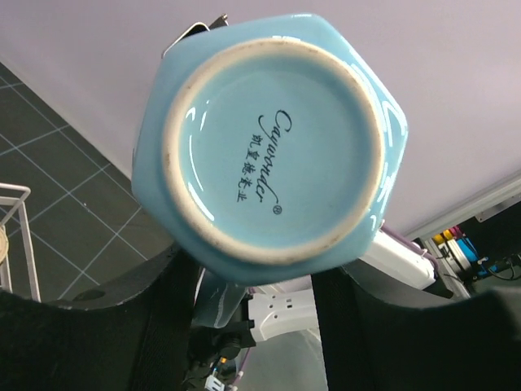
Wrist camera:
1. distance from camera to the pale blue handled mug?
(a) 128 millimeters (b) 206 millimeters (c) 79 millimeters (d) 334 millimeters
(c)
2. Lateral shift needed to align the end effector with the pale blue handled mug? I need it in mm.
5 millimeters right
